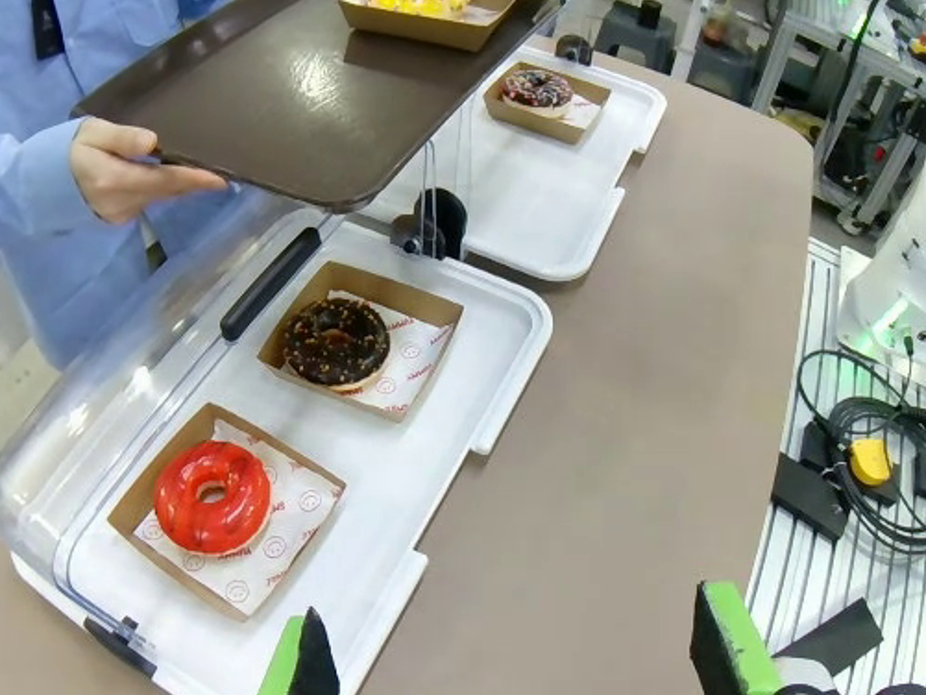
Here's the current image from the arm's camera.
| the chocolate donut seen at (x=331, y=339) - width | 9.5 centimeters. |
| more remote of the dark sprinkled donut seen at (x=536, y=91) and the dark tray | The dark sprinkled donut. |
